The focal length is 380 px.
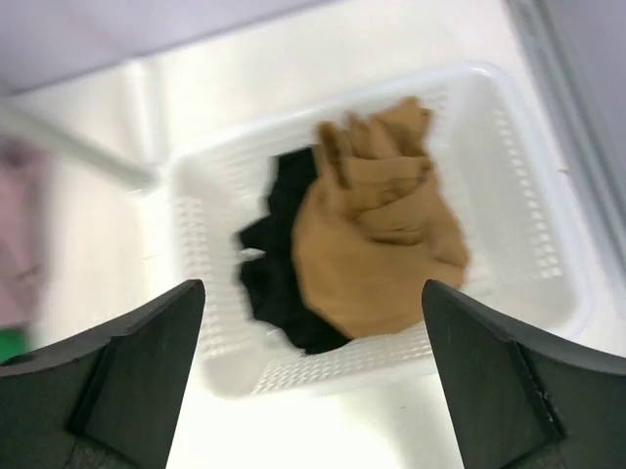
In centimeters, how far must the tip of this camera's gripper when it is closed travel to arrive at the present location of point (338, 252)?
16.5

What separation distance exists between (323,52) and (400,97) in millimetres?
170

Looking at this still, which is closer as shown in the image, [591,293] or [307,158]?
[591,293]

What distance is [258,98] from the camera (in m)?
0.479

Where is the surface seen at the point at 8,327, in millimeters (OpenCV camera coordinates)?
(-376, 108, 461)

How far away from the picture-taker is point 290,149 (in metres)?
0.403

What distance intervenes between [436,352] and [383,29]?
0.460 m

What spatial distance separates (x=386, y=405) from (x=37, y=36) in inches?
23.72

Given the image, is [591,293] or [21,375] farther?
[591,293]

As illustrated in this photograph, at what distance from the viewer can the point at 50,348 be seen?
0.085 meters

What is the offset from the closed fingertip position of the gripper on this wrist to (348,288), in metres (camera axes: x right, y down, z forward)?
(0.028, 0.023, 0.173)

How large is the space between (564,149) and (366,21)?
285 millimetres

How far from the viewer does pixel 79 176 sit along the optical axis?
1.597 feet

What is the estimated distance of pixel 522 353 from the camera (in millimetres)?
80

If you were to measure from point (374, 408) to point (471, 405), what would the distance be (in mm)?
326

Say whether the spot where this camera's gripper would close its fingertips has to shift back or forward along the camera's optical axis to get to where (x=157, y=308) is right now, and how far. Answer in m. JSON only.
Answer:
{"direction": "back", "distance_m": 0.037}

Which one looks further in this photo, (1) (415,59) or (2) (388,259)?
(1) (415,59)

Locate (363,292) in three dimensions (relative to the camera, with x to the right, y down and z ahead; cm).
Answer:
(3.9, 4.5, 32.4)

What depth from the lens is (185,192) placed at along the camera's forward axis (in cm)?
39.7

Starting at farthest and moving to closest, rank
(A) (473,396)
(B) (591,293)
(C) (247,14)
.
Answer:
(C) (247,14), (B) (591,293), (A) (473,396)

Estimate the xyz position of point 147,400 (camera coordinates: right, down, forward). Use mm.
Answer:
(-45, 43, 100)

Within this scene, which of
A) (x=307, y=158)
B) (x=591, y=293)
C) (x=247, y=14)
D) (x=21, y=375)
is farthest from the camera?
(x=247, y=14)

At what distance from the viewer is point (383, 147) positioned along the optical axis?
323 millimetres

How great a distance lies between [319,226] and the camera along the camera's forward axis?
31.5 centimetres

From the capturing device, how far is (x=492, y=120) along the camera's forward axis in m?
0.360

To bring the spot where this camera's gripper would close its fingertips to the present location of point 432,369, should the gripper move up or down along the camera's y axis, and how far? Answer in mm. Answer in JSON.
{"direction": "down", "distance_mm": 87}

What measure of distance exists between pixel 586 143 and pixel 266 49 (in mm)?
402
